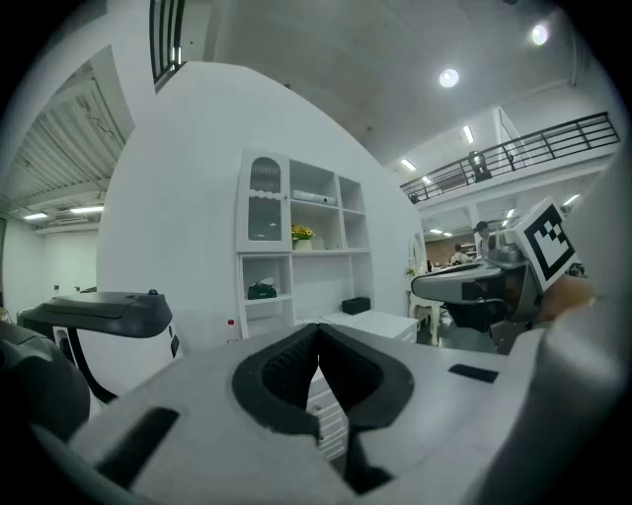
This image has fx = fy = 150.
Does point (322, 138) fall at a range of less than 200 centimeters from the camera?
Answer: yes
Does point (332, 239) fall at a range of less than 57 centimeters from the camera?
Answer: no
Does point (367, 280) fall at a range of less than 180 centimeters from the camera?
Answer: yes
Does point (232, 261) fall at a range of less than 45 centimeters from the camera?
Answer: no
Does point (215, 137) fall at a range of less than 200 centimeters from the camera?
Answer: yes
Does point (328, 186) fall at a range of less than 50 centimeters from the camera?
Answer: no
